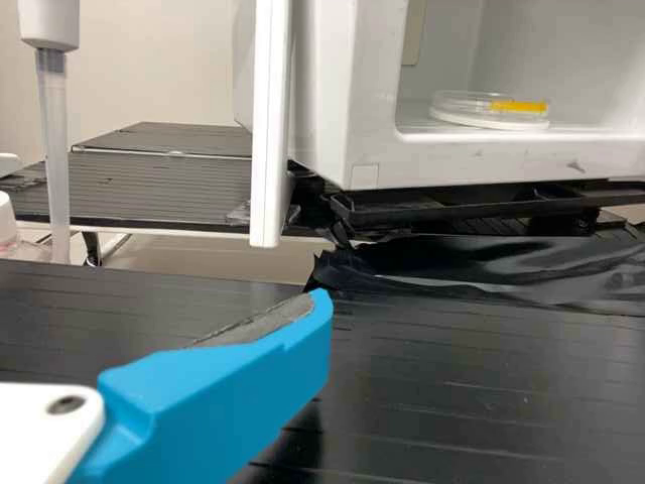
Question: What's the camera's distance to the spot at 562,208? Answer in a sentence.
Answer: From the viewpoint of this photo, the spot at 562,208 is 36.1 centimetres away.

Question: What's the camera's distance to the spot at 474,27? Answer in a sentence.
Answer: From the viewpoint of this photo, the spot at 474,27 is 50.5 centimetres away.

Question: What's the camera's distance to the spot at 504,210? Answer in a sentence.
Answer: From the viewpoint of this photo, the spot at 504,210 is 34.0 centimetres away.

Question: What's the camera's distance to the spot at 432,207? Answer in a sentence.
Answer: From the viewpoint of this photo, the spot at 432,207 is 31.3 centimetres away.

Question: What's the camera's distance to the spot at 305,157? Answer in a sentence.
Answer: From the viewpoint of this photo, the spot at 305,157 is 31.4 centimetres away.

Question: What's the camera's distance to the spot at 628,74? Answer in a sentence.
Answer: From the viewpoint of this photo, the spot at 628,74 is 37.0 centimetres away.

